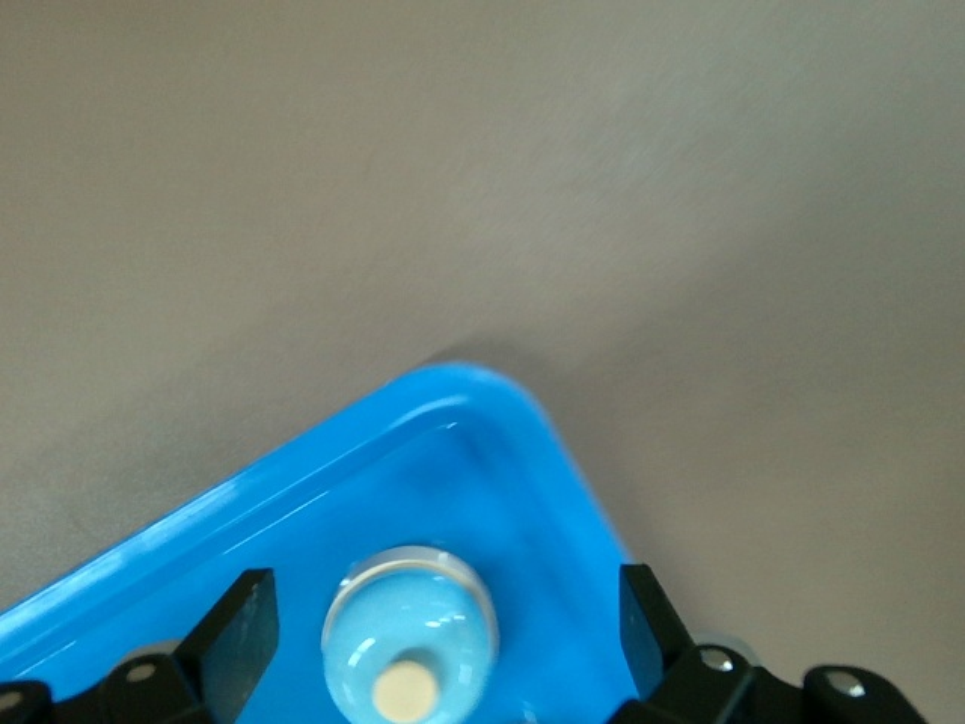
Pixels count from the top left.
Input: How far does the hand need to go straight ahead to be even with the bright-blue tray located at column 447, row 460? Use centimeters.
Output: Looks like 6.4cm.
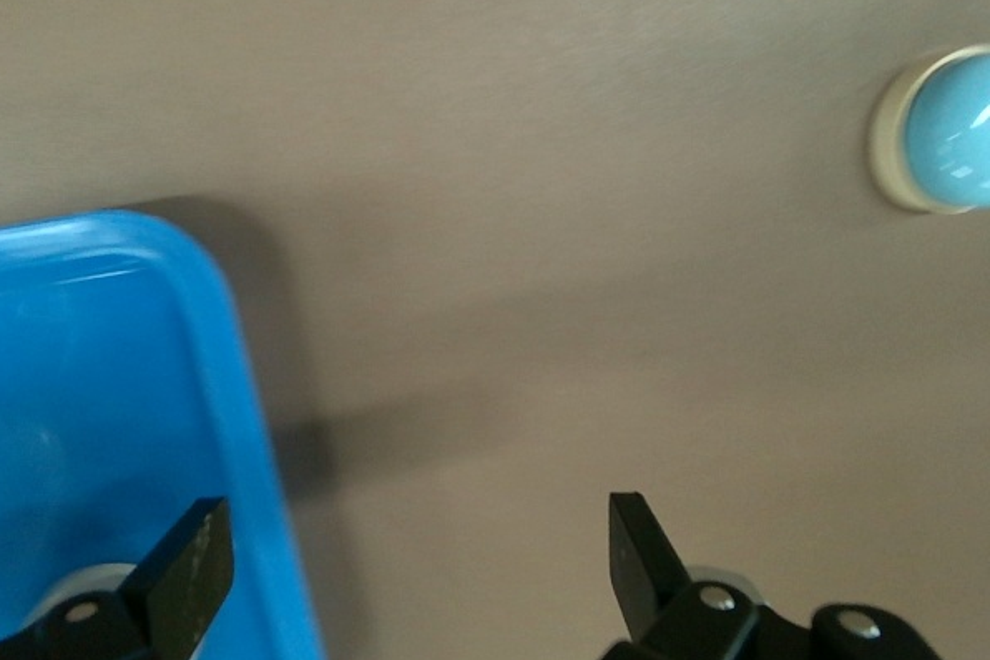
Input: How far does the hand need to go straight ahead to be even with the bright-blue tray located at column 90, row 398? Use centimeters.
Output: Looks like 7.9cm.
